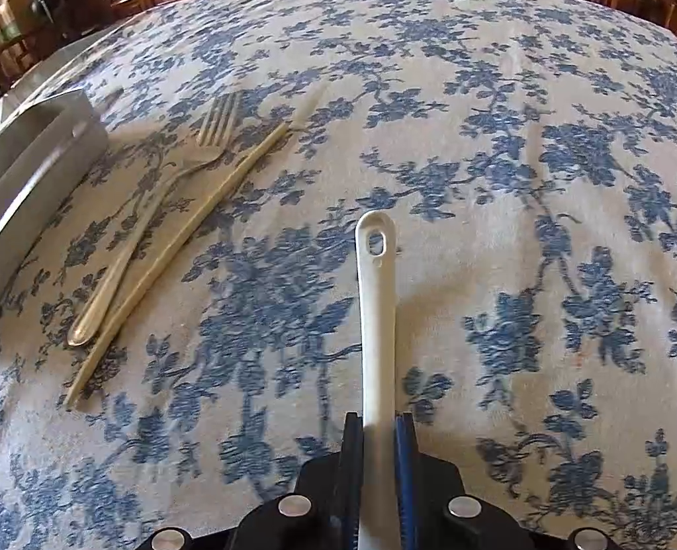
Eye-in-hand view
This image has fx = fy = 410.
Which sits further from the lens, the white plastic spoon at 376,312 or the point at 38,228?
[A] the point at 38,228
[B] the white plastic spoon at 376,312
Answer: [A] the point at 38,228
Which sits further from the lens, the point at 505,220 or the point at 542,323?
[A] the point at 542,323
[B] the point at 505,220
Answer: [B] the point at 505,220
Which sits further from the lens, the point at 615,301 or the blue floral cloth at 513,179?
[A] the blue floral cloth at 513,179
[B] the point at 615,301
Answer: [A] the blue floral cloth at 513,179
